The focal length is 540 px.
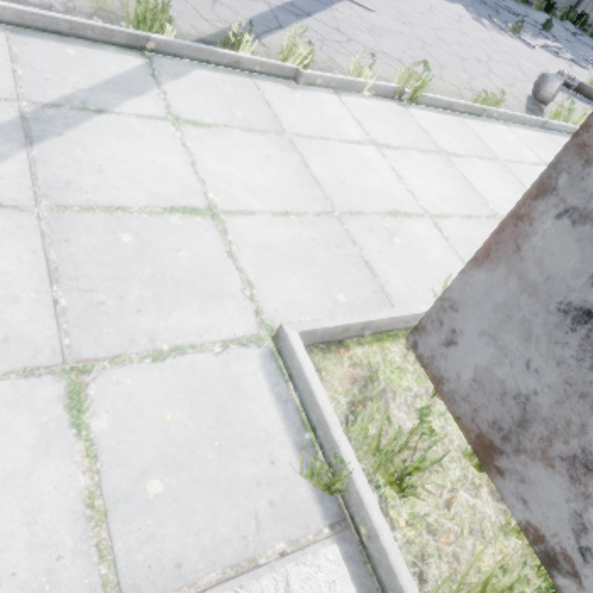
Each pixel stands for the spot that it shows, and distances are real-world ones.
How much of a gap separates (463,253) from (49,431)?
10.8 ft

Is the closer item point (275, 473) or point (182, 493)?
point (182, 493)

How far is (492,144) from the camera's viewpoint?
6.41 metres

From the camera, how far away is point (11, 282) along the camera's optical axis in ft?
8.76

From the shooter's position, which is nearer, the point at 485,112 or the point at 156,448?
the point at 156,448

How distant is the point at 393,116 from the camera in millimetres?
5776

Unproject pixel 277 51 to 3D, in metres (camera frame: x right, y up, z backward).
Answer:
(-0.21, 2.68, -5.67)

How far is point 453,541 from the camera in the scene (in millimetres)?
2671

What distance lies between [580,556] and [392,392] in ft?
6.29

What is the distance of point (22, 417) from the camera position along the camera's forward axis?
2311 mm

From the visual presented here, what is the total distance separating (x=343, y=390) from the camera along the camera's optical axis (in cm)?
300

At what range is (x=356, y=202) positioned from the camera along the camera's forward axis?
169 inches

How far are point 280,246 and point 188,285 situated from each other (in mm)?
753

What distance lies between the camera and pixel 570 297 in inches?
45.6

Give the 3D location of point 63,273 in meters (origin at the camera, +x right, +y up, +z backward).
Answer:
(-1.14, 0.13, -2.81)

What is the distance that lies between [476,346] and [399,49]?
7.24 metres

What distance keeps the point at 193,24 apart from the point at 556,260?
5.17 metres

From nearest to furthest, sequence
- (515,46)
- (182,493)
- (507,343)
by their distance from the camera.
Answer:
(507,343) → (182,493) → (515,46)

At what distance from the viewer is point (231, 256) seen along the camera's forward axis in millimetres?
3339

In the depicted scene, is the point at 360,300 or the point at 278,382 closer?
the point at 278,382

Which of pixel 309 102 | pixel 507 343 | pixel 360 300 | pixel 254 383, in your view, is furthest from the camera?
pixel 309 102

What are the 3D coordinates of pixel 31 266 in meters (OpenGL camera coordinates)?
(-1.28, 0.16, -2.76)

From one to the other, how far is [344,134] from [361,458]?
10.6ft
